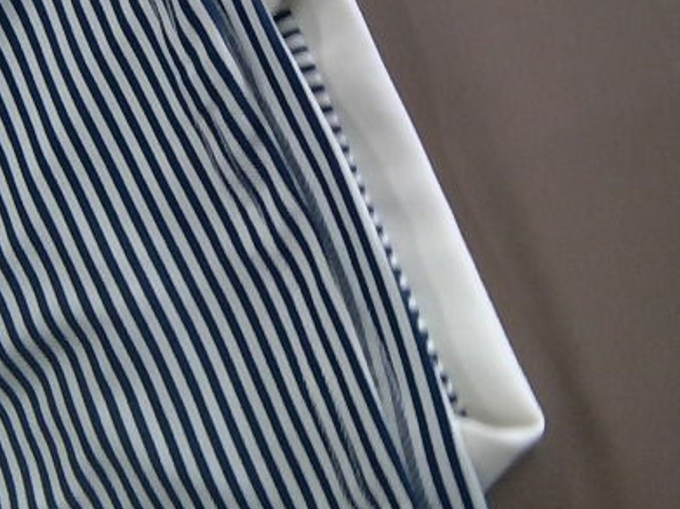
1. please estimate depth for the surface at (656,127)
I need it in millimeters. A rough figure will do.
242
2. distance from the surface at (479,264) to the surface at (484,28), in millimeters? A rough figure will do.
71
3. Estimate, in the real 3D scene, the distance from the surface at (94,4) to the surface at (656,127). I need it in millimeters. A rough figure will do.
172
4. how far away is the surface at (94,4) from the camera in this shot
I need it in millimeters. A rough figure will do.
239
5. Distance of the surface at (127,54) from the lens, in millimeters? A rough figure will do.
237
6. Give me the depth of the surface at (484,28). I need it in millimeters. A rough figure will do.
242
